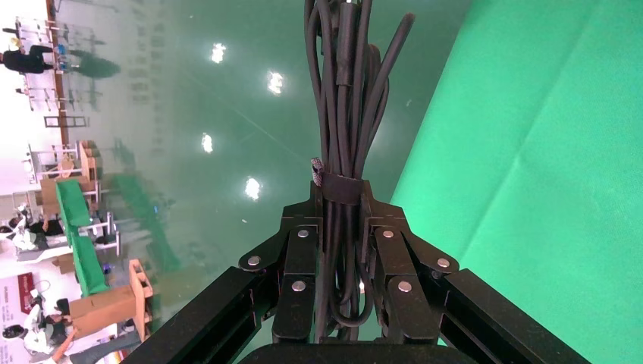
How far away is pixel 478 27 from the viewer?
1.145 ft

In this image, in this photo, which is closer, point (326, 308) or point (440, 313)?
point (440, 313)

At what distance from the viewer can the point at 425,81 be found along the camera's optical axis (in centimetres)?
40.1

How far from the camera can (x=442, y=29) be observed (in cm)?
37.5

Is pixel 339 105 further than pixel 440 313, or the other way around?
pixel 339 105

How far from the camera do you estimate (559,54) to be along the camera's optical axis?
305 millimetres

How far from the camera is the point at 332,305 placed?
0.501ft

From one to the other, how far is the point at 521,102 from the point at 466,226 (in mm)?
148

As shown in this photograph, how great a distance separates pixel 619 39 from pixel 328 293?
0.327 metres

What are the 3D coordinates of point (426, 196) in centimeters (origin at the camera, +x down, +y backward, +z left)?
(1.4, -42.3, -13.4)

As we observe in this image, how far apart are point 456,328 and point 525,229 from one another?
0.994 feet

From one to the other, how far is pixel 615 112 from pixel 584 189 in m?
0.072

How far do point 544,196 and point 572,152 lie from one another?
49mm

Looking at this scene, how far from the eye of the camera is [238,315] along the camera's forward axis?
0.313ft

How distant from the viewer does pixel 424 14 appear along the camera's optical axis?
0.387m

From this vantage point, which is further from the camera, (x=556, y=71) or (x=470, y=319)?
(x=556, y=71)

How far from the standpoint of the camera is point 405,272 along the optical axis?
0.101m

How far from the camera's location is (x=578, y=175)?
31.0cm

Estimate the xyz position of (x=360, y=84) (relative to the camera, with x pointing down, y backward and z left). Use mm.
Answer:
(-42, -137, -16)

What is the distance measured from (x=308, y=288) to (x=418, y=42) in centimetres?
38.4

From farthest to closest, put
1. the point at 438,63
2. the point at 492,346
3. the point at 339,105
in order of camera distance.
the point at 438,63
the point at 339,105
the point at 492,346

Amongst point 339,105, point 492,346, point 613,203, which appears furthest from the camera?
point 613,203

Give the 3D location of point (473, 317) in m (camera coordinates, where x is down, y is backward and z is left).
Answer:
(0.037, -0.092, -0.043)
